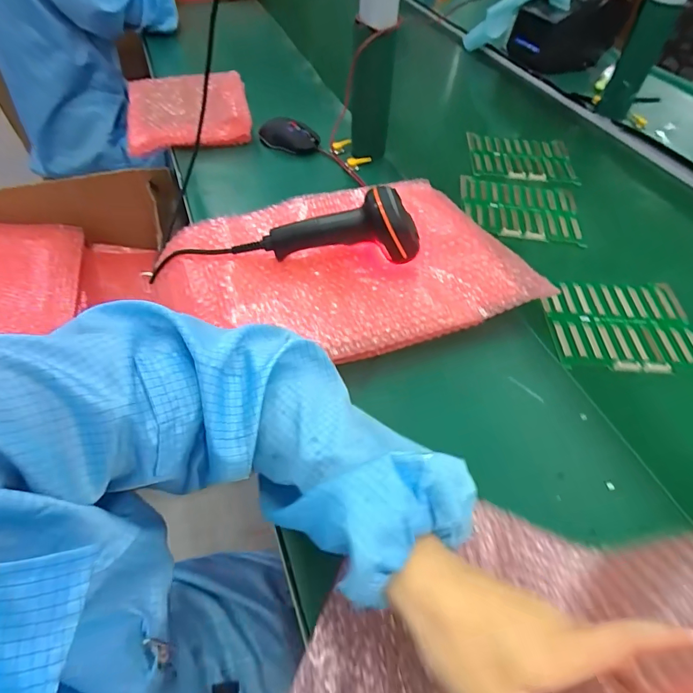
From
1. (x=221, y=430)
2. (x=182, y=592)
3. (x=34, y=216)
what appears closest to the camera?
(x=221, y=430)

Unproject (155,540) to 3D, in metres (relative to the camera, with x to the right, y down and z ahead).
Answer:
(-0.127, 0.130, 0.286)

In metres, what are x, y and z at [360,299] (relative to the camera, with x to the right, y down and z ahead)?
(0.016, -0.053, 0.482)

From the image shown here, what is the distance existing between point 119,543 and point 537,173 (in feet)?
2.713

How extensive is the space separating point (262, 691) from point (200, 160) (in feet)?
2.430

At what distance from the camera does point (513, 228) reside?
65.5 centimetres

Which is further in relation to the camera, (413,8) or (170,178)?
(413,8)

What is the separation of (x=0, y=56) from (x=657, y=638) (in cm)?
152.2

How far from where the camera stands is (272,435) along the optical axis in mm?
288

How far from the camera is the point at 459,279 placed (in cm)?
50.8

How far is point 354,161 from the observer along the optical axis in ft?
2.357

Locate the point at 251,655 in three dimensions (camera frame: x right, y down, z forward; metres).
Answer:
(-0.098, 0.318, 0.440)

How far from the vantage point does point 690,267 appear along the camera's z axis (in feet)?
2.002

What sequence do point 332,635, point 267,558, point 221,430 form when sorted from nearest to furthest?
point 221,430, point 332,635, point 267,558

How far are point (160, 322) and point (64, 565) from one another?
15.9cm

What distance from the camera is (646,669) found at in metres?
0.259

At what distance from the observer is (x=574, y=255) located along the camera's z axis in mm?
654

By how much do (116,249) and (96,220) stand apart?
8.5 cm

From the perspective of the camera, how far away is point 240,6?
1181mm

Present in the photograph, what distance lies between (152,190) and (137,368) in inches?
36.57

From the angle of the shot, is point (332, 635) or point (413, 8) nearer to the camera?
point (332, 635)

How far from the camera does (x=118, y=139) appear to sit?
112.2 cm

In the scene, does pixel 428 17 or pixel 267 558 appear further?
pixel 428 17
